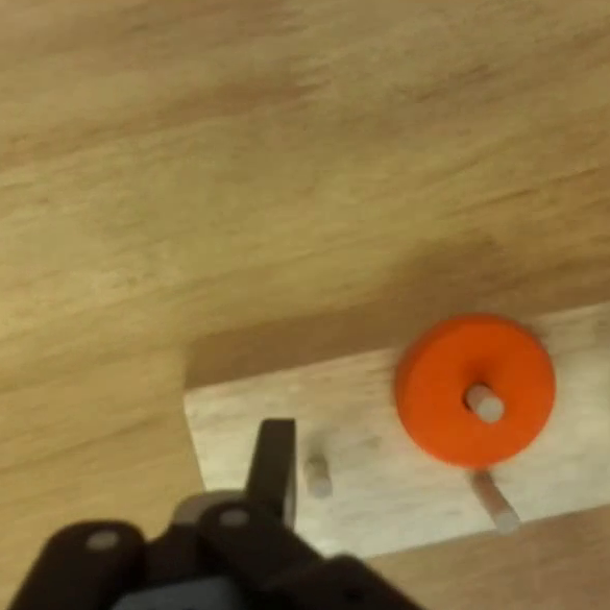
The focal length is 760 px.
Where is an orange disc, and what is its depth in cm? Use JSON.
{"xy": [478, 349], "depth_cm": 18.0}
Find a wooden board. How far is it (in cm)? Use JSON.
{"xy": [398, 506], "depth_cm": 19.6}
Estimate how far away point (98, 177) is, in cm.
17.5
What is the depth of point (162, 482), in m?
0.196
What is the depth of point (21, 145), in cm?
17.1
